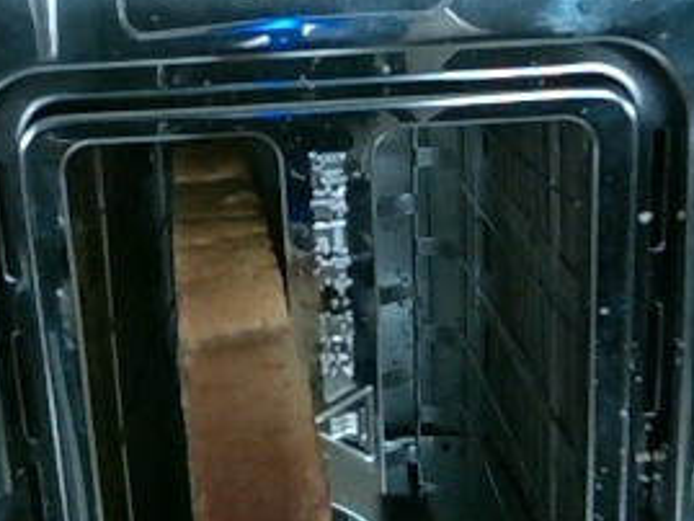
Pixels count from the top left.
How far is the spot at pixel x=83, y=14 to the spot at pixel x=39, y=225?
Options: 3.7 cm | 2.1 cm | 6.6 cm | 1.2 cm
3.7 cm
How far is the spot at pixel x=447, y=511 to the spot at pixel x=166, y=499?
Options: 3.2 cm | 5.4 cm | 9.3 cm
9.3 cm
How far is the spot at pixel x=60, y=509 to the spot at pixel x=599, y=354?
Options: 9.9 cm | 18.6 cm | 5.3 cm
9.9 cm
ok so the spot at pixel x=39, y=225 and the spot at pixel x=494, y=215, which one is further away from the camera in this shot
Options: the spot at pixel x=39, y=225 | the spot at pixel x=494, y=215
the spot at pixel x=494, y=215
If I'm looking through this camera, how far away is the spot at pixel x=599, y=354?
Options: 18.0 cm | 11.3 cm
18.0 cm
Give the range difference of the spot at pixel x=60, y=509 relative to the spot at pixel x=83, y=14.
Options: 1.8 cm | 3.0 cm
3.0 cm
